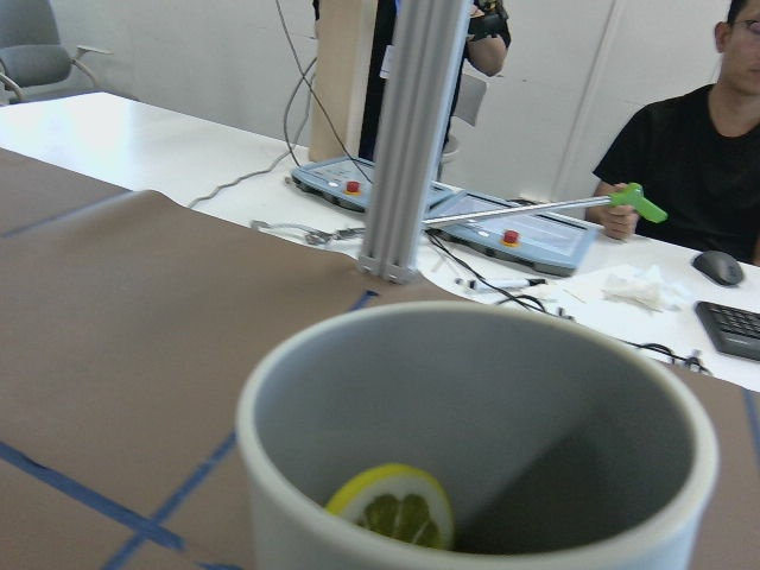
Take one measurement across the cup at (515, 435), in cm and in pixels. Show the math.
Physical size ≈ 12.2 cm
Opposite edges: (238, 435), (714, 435)
Size in the image = 714 - 238 = 476 px
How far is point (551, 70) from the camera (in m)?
2.213
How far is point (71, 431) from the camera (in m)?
0.391
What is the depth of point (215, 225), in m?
0.715
